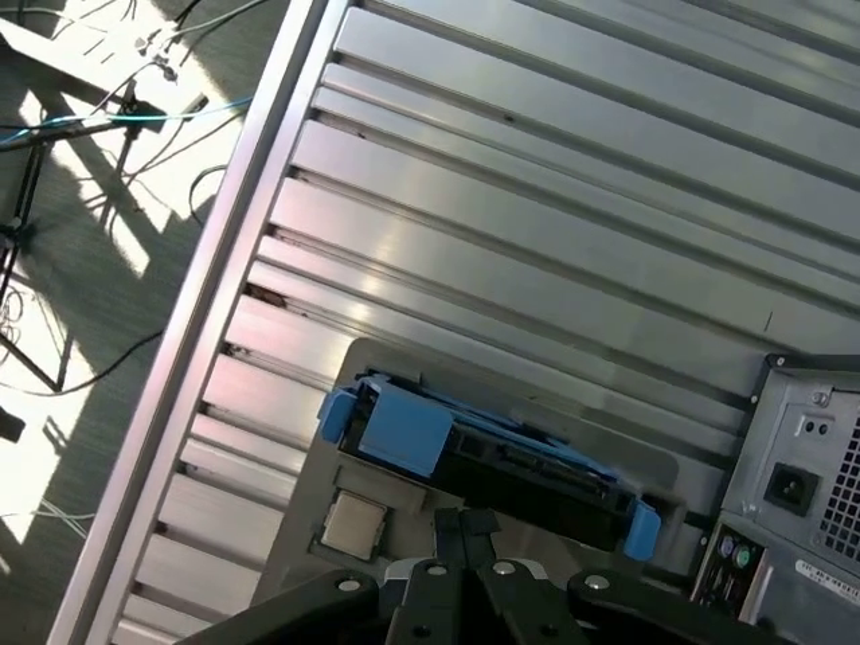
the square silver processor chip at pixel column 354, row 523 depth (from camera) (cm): 31.4
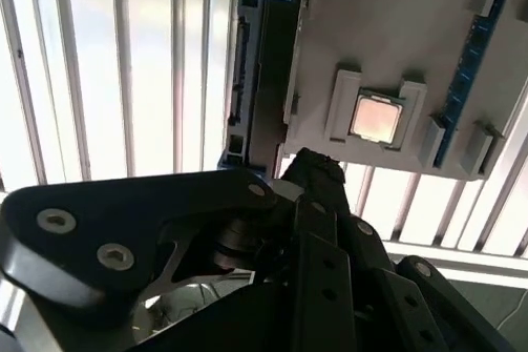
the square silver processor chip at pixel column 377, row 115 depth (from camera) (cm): 30.5
